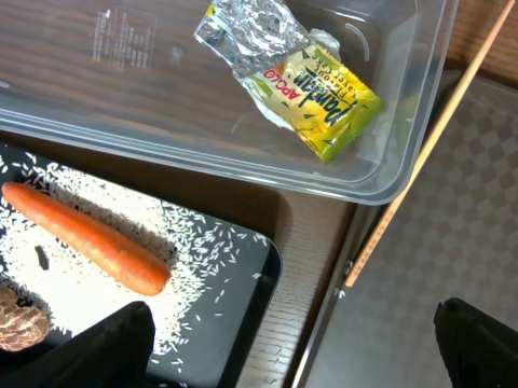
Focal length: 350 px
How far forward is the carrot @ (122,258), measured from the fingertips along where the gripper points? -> 13.9 centimetres
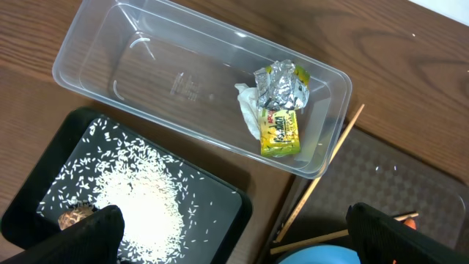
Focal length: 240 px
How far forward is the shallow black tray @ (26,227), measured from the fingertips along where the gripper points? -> 15.4 centimetres
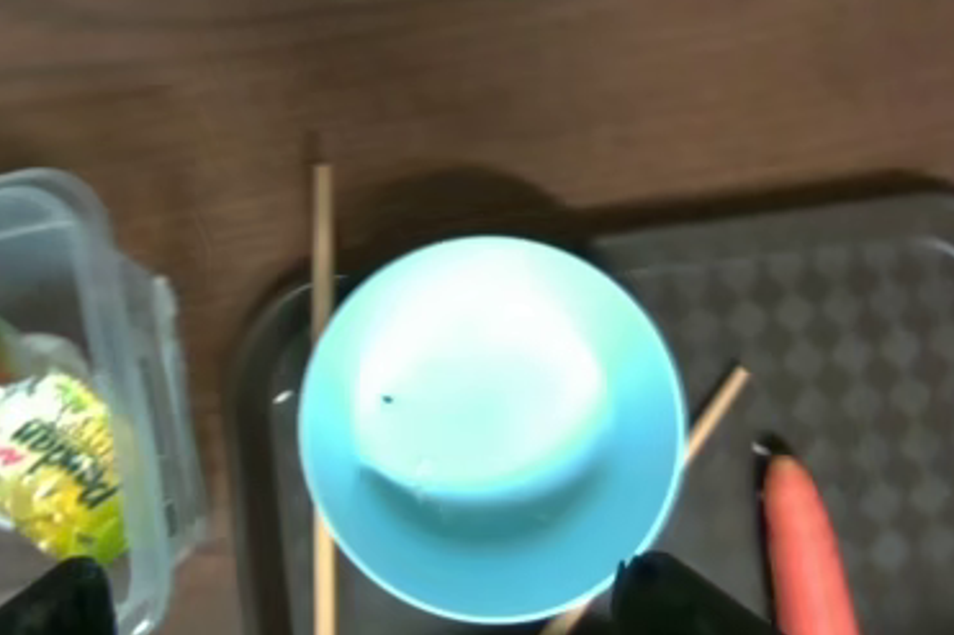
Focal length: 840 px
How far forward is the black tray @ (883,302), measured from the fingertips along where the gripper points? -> 20.3 centimetres
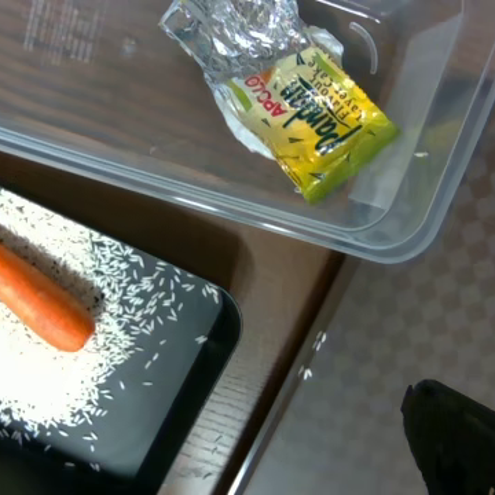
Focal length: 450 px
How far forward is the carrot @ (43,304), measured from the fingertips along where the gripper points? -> 14.9 centimetres
